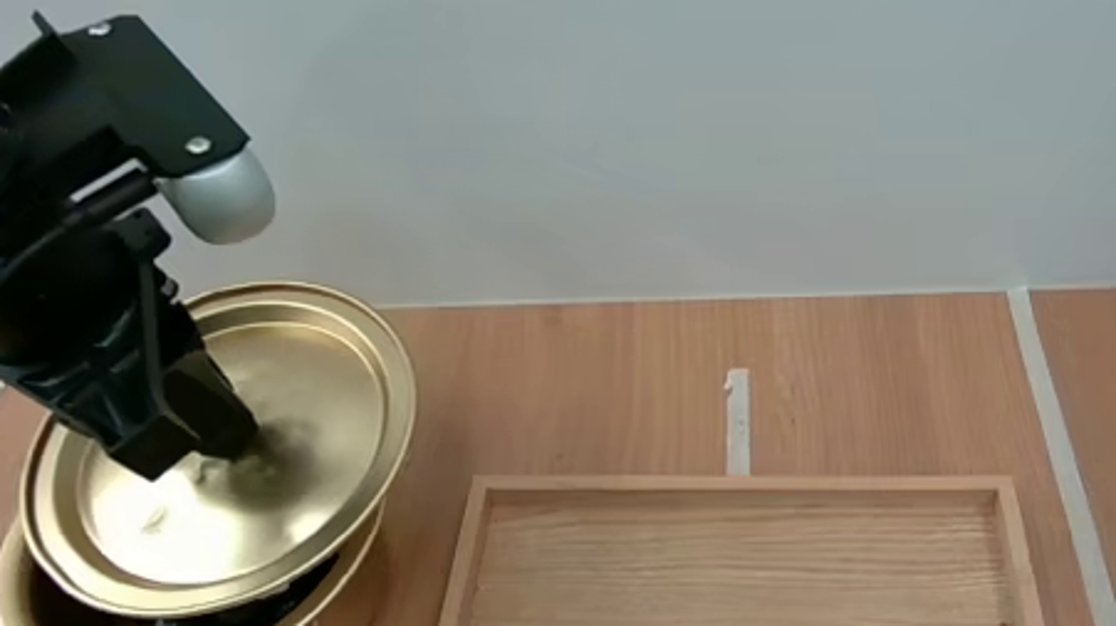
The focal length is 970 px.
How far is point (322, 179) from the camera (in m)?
0.525
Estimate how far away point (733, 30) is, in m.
0.450
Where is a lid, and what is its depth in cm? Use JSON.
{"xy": [211, 538], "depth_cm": 39.2}
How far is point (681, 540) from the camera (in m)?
0.461
